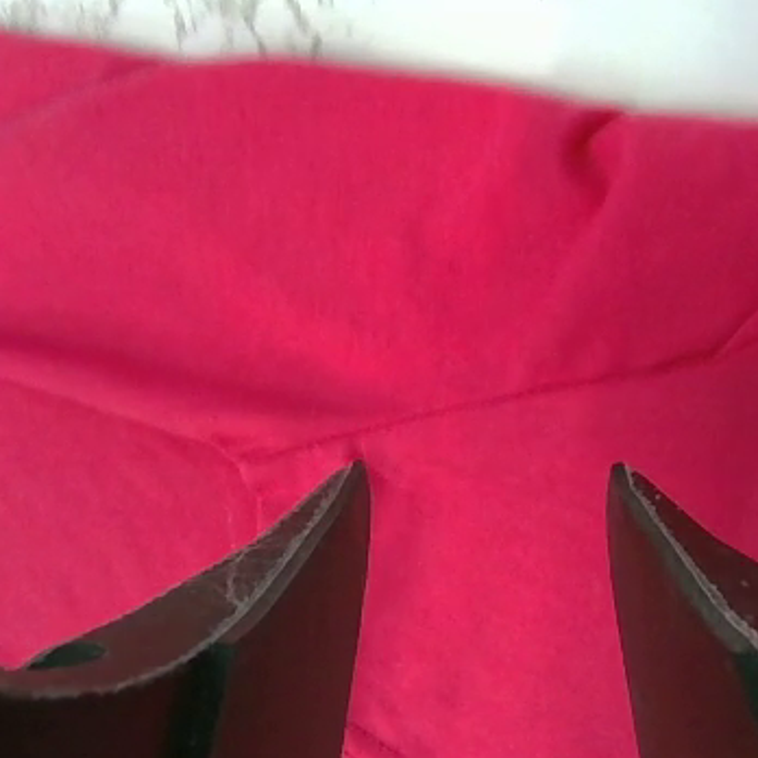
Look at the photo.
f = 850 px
Compared with the jaws, is the red cloth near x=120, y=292 on the left or the right? Answer: left
How far does the camera sit from the red cloth? Report lengths in inches. Roughly is fine. Digits only. Answer: 10
